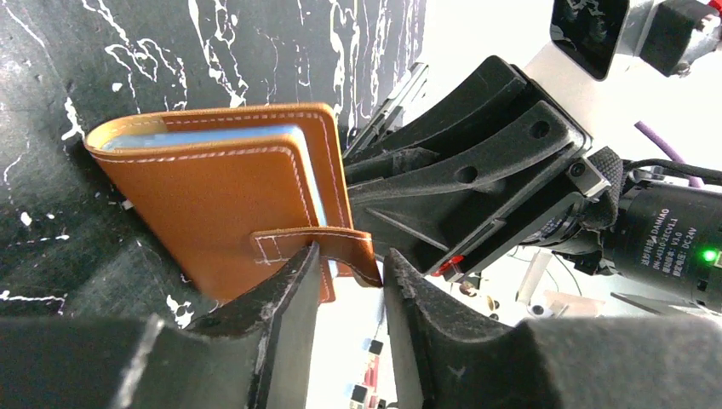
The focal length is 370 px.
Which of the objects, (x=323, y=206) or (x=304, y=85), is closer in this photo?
(x=323, y=206)

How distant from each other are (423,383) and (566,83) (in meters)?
0.160

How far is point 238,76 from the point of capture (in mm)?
186

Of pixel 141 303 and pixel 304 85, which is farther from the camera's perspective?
pixel 304 85

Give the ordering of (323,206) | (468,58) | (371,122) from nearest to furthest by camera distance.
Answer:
(323,206)
(371,122)
(468,58)

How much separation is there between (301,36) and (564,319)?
9.59 inches

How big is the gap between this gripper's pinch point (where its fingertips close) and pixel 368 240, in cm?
1.9

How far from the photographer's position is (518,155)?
0.147 meters

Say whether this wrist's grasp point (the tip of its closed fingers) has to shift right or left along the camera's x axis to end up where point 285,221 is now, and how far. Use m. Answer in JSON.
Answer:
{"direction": "left", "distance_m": 0.023}

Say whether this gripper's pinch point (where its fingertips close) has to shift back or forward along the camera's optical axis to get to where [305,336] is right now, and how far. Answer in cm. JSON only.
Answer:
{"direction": "back", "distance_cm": 4.2}

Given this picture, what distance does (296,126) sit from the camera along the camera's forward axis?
0.121 metres

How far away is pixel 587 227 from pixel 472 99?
0.105m

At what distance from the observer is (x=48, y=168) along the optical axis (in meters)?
0.110

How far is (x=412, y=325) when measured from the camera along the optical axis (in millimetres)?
75

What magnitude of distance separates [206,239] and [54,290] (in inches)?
1.99

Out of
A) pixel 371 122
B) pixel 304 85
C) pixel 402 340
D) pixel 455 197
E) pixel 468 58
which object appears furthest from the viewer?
pixel 468 58

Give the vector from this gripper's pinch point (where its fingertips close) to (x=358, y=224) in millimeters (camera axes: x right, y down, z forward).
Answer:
(4, -10, 24)

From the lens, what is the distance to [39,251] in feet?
0.368

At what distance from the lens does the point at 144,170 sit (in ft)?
0.387

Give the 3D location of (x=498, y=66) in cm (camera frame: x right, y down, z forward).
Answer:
(6.6, -6.5, 16.7)

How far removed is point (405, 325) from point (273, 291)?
35mm

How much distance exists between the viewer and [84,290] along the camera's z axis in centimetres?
13.0

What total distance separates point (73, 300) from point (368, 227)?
0.387ft

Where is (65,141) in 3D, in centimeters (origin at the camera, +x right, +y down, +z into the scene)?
(-9.0, -2.1, 11.3)

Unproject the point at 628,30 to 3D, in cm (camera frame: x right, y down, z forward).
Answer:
(10.3, -6.7, 13.7)

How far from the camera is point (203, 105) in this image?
166 mm

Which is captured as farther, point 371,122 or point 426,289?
point 371,122
